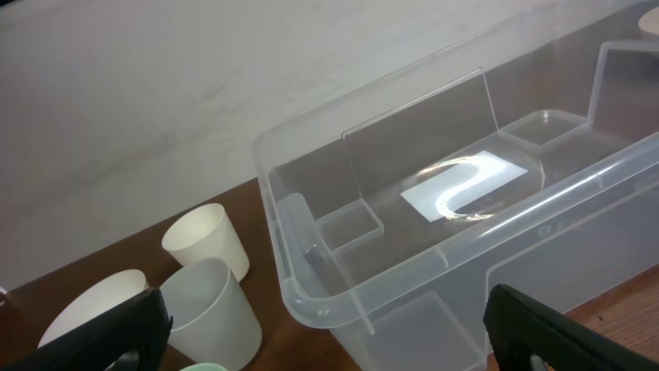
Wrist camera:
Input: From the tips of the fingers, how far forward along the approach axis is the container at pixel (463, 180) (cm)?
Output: about 28.3 centimeters
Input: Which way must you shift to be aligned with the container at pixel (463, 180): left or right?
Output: right
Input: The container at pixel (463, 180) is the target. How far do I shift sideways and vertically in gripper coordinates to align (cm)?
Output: right: 15.6 centimeters / down: 9.4 centimeters
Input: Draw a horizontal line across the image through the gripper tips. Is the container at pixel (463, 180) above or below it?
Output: above
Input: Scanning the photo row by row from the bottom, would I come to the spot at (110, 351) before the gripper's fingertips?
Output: yes
